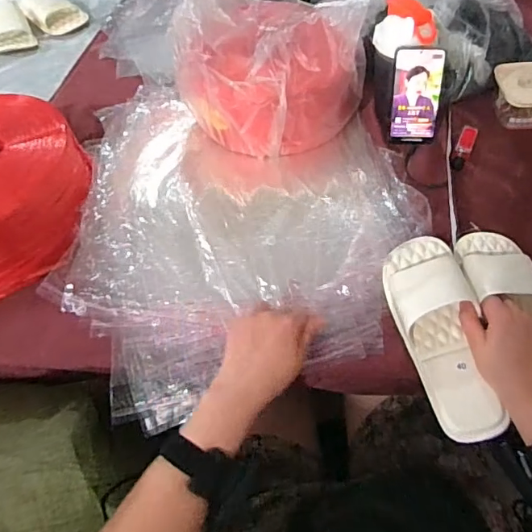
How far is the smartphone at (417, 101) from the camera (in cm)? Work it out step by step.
Edge pixels: (421, 47), (412, 142)
Physical size across the view ≈ 15.0 cm
Size in the image = √((421 − 412)² + (142 − 47)²) = 95 px
Focal length ≈ 460 px
Distance = focal length × physical size ÷ size in the image = 460 × 15.0 ÷ 95 = 72.6 cm
